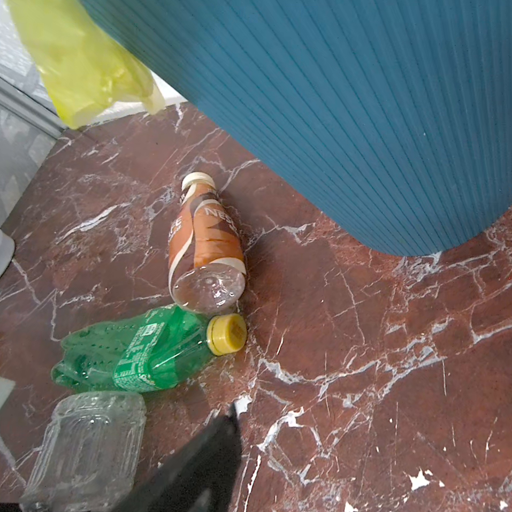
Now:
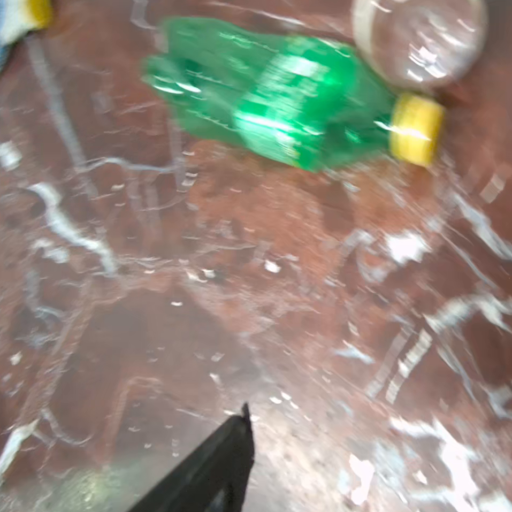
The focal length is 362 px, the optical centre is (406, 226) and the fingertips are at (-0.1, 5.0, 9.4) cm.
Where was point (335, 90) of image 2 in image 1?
[173, 332]
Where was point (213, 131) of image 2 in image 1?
[102, 393]
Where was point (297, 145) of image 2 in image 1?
[154, 378]
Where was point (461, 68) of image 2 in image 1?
[241, 288]
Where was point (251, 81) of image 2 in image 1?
[120, 352]
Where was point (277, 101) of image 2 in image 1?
[135, 357]
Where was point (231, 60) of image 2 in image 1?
[106, 345]
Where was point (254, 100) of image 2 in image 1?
[123, 363]
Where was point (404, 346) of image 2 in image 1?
[247, 472]
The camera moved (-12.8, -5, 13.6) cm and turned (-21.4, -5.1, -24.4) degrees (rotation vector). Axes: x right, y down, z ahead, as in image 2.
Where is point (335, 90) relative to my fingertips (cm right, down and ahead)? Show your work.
Match in image 1: (173, 332)
Lens distortion: small
Corrected for the turn = (173, 332) rotated by (21.4, 5.1, 24.4) degrees = (220, 102)
Disparity in x = 220 - 335 = -115 px
Pixels from centre = 220 - 406 = -186 px
Depth = (focal length * move right - pixels from centre * move ahead) / disparity = (362 * (-12.8) - (-186) * 13.6) / (-115) = (-4633.6 - (-2529.6)) / (-115) = -2104 / (-115) = 18.3 cm
Right of the camera ≈ -3.6 cm
Down from the camera ≈ -6.4 cm
Offset = (right, down, depth) - fingertips = (-3.6, -6.4, 18.3) - (-0.1, 5.0, 9.4) = (-3.5, -11.4, 8.9) cm
Would the fingertips close on that exact spot? no
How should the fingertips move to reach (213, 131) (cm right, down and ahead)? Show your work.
Match in image 1: (102, 393)
Lens distortion: small
Corrected for the turn = (102, 393) rotated by (21.4, 5.1, 24.4) degrees = (151, 129)
Disparity in x = 151 - 213 = -62 px
Pixels from centre = 151 - 406 = -255 px
Depth = (focal length * move right - pixels from centre * move ahead) / disparity = (362 * (-12.8) - (-255) * 13.6) / (-62) = (-4633.6 - (-3468)) / (-62) = -1165.6 / (-62) = 18.8 cm
Right of the camera ≈ -10.1 cm
Down from the camera ≈ -4.6 cm
Offset = (right, down, depth) - fingertips = (-10.1, -4.6, 18.8) - (-0.1, 5.0, 9.4) = (-10.0, -9.6, 9.4) cm
Would the fingertips close on that exact spot? no
